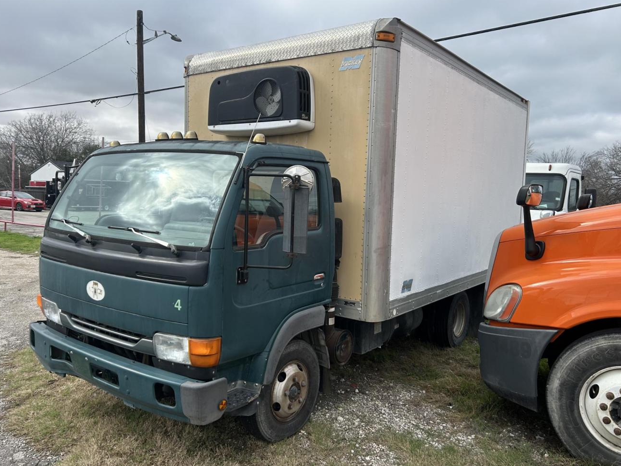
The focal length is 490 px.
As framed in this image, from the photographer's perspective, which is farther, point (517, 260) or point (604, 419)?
point (517, 260)

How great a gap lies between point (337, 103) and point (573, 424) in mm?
2873

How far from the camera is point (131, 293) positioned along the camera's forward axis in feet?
9.70

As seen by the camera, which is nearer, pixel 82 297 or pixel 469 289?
pixel 82 297

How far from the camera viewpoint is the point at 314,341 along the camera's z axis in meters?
3.84

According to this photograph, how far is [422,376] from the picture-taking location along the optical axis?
4952mm

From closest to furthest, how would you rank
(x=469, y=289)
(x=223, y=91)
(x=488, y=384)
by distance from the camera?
1. (x=488, y=384)
2. (x=223, y=91)
3. (x=469, y=289)

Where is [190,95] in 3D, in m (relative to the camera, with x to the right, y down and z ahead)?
(-1.26, -1.45, 5.09)

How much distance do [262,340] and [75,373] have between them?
1317 millimetres

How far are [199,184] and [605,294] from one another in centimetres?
268

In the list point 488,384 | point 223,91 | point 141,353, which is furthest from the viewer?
point 223,91

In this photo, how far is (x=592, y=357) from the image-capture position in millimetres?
3182

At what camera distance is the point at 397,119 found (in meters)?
3.91

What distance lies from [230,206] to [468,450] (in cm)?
245

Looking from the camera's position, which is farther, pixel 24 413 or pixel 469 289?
pixel 469 289

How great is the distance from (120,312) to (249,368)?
90 centimetres

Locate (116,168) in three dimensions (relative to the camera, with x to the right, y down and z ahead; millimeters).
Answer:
(-1414, -468, 3526)

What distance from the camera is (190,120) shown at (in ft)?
16.8

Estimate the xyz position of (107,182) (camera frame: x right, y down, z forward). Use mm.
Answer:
(-1461, -363, 3489)

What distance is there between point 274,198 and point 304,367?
133 cm

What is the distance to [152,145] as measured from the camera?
11.5 feet

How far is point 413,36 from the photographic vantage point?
4.04 m

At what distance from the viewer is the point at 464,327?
244 inches
